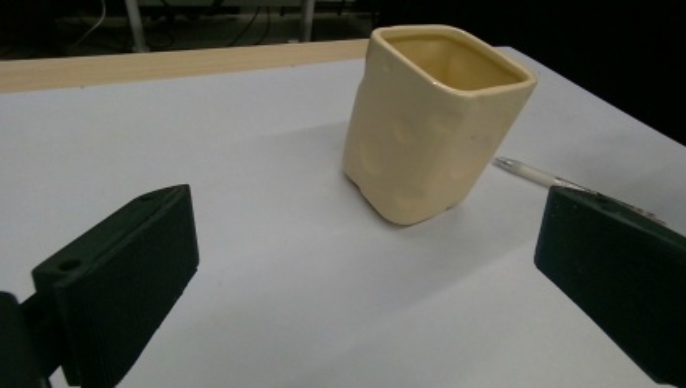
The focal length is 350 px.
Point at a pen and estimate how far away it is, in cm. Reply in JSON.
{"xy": [513, 165], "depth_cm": 32.3}
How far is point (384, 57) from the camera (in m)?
0.198
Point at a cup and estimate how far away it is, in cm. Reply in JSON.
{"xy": [444, 89], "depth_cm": 17.5}
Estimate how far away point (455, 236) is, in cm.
25.5
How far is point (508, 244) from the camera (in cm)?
25.8
